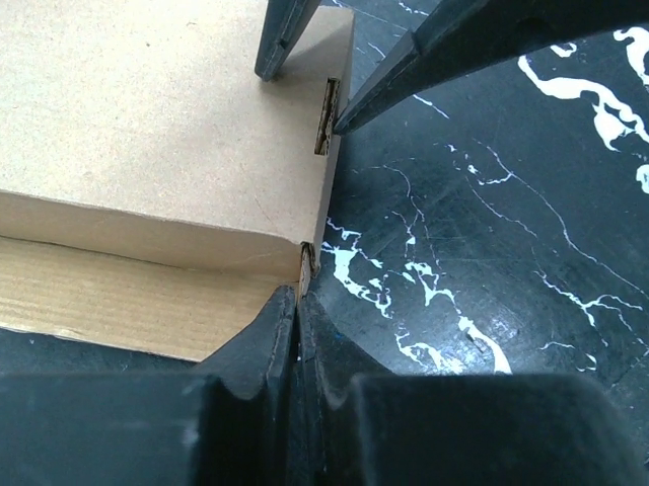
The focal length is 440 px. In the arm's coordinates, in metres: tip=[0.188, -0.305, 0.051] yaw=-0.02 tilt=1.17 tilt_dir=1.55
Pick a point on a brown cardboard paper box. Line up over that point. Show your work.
Brown cardboard paper box: pixel (106, 172)
Spot straight below the gripper: (297, 313)
Offset right in the image ≈ -0.062 m
Offset up in the image ≈ 0.038 m
Image right, in the arm's axes = (cos(yaw), sin(yaw)) = (cos(-0.02), sin(-0.02)) = (1.000, -0.020)
Image up, in the arm's axes = (-sin(yaw), cos(yaw)) = (0.020, 1.000)
Move = offset right · image right + offset up · image up = -0.062 · (1.000, -0.020) + 0.038 · (0.020, 1.000) = (-0.061, 0.039) m
Goal = tip + move = (0.188, -0.305) + (-0.061, 0.039) = (0.127, -0.266) m
Distance to move = √((-0.061)² + 0.039²) = 0.072 m
Lined up already (within 0.02 m)? 0.072 ≥ 0.02, so no
